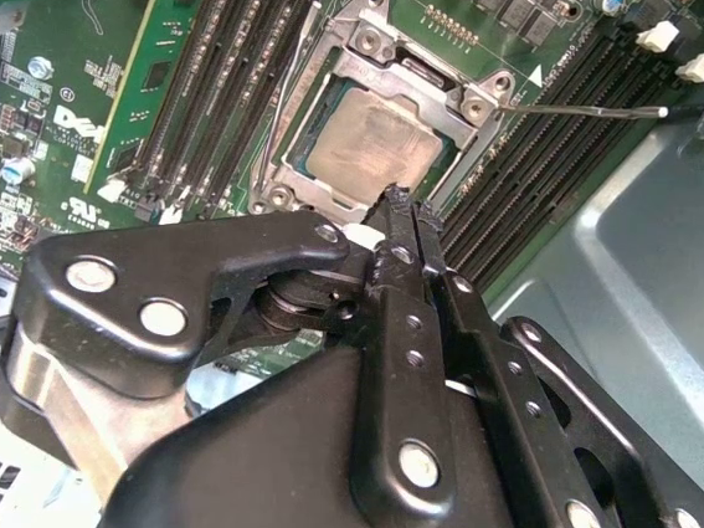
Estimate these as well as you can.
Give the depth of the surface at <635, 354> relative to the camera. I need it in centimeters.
15.8 centimeters
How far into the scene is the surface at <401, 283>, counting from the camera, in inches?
4.3 inches
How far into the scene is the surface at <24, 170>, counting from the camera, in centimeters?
19.7 centimeters
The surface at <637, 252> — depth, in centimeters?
17.8 centimeters
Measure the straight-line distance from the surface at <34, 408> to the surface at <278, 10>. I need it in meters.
0.145 meters
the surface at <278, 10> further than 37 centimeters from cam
No
